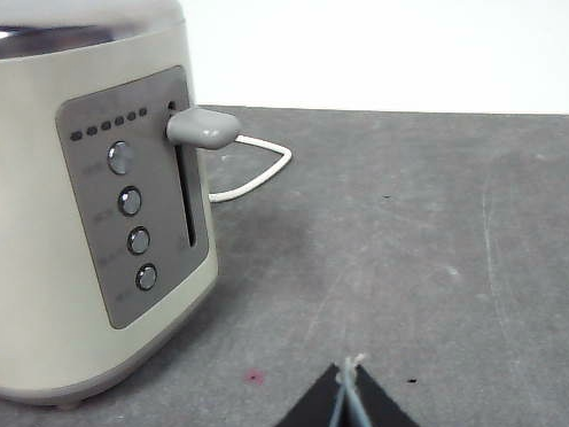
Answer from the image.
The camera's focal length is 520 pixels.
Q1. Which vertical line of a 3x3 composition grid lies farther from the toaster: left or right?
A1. right

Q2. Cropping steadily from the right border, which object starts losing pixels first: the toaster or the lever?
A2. the lever

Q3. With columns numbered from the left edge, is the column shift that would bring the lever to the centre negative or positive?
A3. positive

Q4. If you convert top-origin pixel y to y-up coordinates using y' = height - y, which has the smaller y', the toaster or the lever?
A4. the toaster

